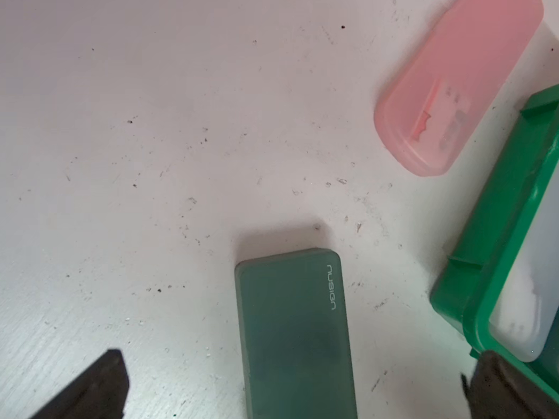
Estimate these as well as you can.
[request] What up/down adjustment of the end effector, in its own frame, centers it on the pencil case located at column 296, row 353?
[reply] Down: 0.109 m.
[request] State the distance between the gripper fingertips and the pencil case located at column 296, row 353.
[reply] 0.140 m.
